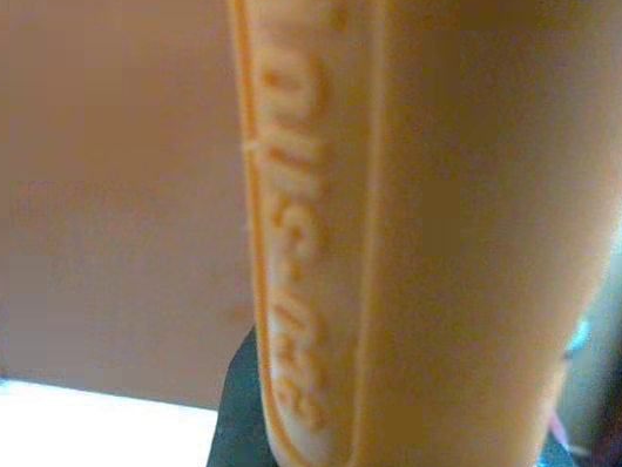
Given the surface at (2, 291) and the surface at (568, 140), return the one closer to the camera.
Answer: surface at (568, 140)
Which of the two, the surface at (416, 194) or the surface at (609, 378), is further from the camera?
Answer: surface at (609, 378)
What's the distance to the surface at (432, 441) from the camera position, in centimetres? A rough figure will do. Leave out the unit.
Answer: 6
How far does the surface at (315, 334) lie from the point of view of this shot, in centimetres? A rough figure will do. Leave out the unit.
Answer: 6
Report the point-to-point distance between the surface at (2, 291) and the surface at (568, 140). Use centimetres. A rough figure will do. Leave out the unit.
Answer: 111
